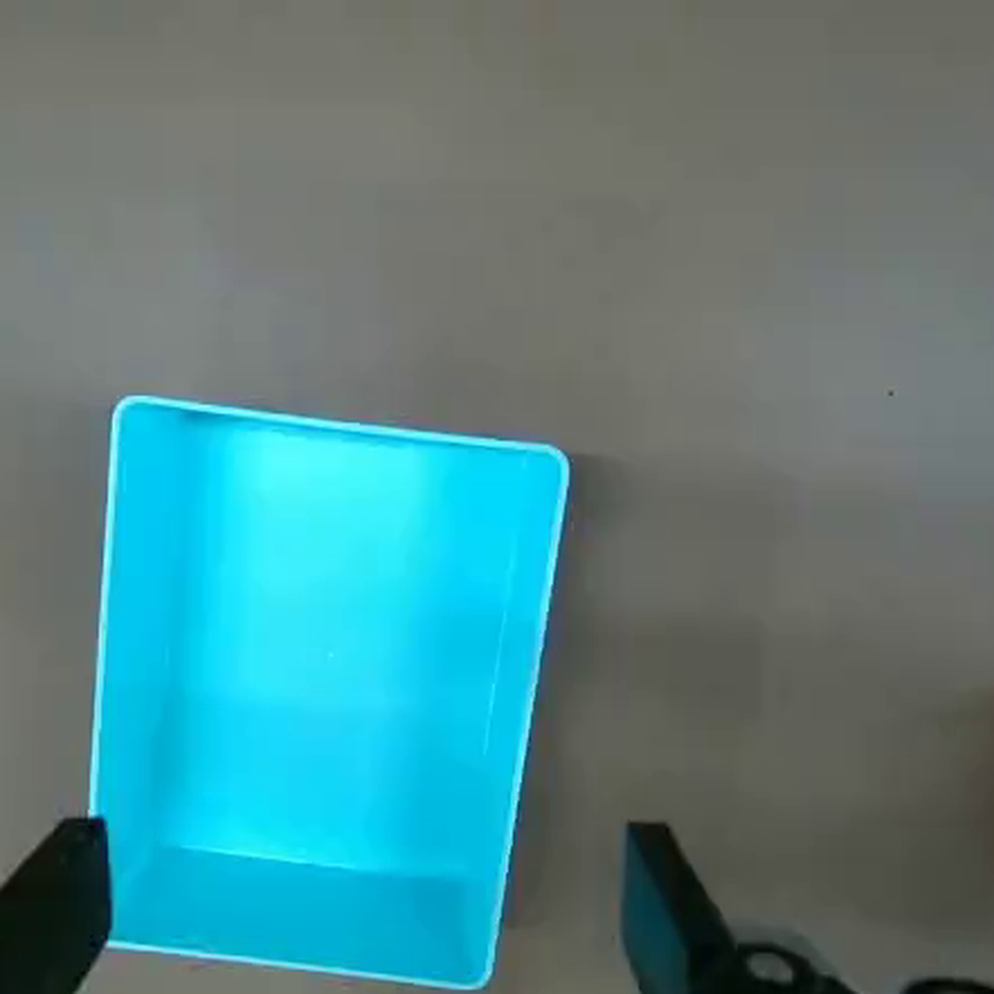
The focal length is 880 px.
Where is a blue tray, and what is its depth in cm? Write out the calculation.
Position in the image: (320, 624)
Edges: (278, 964), (343, 423)
Size in the image = sqrt((343 - 278)**2 + (964 - 423)**2) = 545 px
Actual size ~ 32.8 cm
Distance = focal length * actual size / size in the image = 880 * 32.8 / 545 = 53.0 cm
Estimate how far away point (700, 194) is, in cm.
52.5
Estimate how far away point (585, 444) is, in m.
0.55
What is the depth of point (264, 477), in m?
0.56
